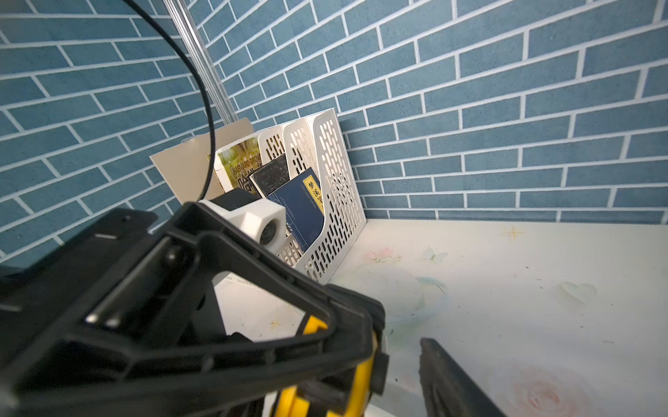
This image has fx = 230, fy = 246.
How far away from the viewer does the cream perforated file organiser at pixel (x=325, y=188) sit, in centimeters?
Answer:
46.9 centimeters
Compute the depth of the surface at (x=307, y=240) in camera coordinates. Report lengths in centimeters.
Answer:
47.7 centimeters
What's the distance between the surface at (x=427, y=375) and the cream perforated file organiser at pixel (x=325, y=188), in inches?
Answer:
15.8 inches
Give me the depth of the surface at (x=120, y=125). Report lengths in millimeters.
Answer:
523 millimeters
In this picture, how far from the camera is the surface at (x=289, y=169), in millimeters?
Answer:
495 millimeters
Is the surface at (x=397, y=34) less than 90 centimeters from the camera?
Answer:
yes
